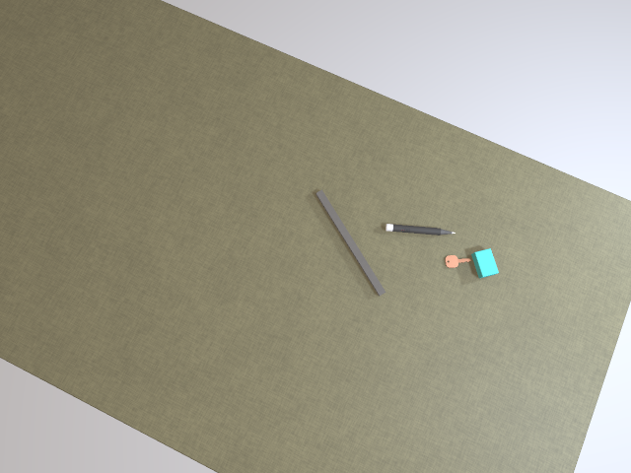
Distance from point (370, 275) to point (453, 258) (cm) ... 15.5 centimetres
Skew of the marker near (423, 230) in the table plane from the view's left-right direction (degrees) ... 5 degrees
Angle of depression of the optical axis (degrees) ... 77 degrees
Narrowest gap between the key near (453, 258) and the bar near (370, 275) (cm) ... 12.3 centimetres
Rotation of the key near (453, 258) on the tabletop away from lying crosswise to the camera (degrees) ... 4 degrees
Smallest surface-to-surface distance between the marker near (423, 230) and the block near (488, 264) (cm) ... 4.7 centimetres
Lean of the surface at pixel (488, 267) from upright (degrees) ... 90 degrees
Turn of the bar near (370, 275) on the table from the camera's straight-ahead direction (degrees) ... 30 degrees
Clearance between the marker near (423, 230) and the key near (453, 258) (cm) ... 3.9 centimetres
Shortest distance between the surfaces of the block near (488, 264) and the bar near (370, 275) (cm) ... 17.2 centimetres
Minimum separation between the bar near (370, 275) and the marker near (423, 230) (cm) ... 6.2 centimetres
